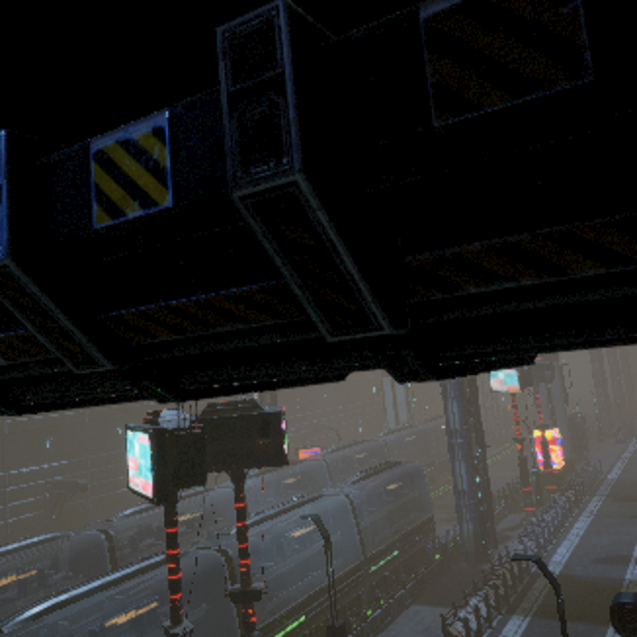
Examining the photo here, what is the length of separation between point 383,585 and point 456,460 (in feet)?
23.4

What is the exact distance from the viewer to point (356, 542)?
2749 cm

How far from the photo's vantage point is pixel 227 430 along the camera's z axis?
16.0 meters

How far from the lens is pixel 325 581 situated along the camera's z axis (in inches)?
1037

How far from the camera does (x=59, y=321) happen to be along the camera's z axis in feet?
8.44

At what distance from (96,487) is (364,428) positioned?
40593 millimetres

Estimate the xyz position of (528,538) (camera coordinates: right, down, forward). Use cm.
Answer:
(1082, 1118, 3293)

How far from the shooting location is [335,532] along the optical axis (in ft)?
92.0

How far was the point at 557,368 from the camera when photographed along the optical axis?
52.1 meters

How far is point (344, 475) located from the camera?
133 feet

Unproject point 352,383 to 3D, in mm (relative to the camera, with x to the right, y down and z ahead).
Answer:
(4266, 7849, 78412)

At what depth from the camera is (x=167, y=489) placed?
1301 cm

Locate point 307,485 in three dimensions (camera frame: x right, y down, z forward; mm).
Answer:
(-631, 9775, 37887)

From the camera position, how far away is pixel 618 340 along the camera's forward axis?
7.91 ft
